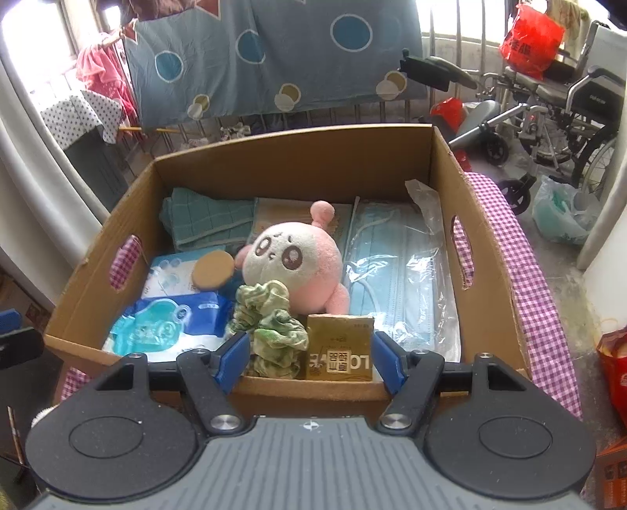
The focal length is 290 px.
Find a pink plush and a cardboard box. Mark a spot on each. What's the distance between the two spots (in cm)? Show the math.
Pink plush: at (294, 254), depth ≈ 25.0 cm
Cardboard box: at (338, 163), depth ≈ 33.6 cm
Offset across the image ≈ 12.2 cm
Depth offset = 33.6 - 25.0 = 8.6 cm
Total distance = √(offset across the image² + depth offset²) = √(12.2² + 8.6²) = 14.9 cm
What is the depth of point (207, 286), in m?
0.300
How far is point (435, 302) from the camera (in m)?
0.257
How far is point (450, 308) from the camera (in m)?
0.250
